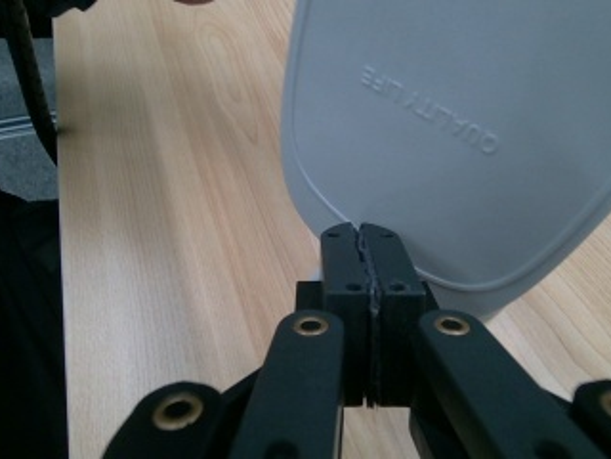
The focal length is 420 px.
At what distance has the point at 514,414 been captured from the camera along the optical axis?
5.1 centimetres

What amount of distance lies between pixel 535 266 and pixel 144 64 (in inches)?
13.57

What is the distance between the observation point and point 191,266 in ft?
0.757

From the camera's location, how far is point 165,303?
217 millimetres

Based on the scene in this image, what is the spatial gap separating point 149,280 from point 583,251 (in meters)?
0.251

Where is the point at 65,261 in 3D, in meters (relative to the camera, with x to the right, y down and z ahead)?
(-0.131, 0.017, 0.230)

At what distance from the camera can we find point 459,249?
10.4 cm

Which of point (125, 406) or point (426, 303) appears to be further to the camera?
point (125, 406)

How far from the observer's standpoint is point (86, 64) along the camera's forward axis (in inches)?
13.45

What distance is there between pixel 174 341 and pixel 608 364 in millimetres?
215

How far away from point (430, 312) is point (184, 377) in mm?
153

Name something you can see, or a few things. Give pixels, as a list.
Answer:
- grey lid [491, 134]

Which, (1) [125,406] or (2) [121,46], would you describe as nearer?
(1) [125,406]

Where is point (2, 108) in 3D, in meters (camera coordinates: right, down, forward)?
(-0.891, -0.357, 1.247)

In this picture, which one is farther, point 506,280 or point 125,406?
point 125,406

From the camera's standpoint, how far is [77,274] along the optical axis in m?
0.226

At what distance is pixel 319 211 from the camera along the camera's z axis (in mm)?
151

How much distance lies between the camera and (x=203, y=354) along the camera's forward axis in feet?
0.660
